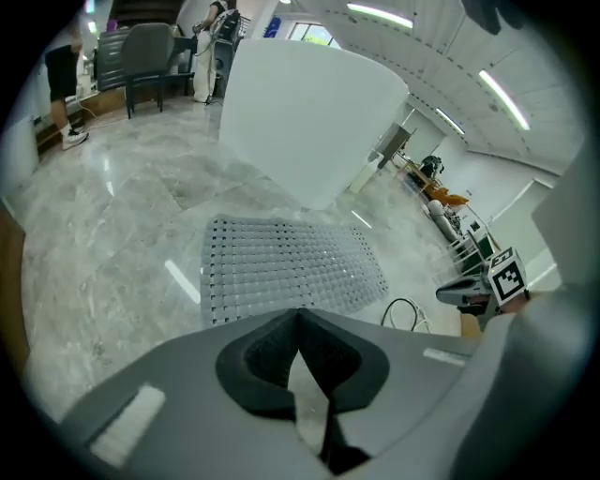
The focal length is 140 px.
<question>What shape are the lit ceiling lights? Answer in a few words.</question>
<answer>Long, thin strips</answer>
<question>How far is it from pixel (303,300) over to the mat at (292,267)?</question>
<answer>9.9 cm.</answer>
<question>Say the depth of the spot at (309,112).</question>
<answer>37.0 cm.</answer>
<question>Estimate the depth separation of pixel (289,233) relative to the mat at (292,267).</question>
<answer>6.6 cm.</answer>
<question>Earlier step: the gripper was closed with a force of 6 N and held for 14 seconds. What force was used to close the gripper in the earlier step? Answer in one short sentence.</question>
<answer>The gripper was closed with a force of 6 N.</answer>
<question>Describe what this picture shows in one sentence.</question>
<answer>A fisheye view from a gripper shows a room with a shiny marbled floor, a grey woven-looking mat, a large white panel, chairs and people in the background.</answer>
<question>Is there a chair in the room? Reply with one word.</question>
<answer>Yes</answer>
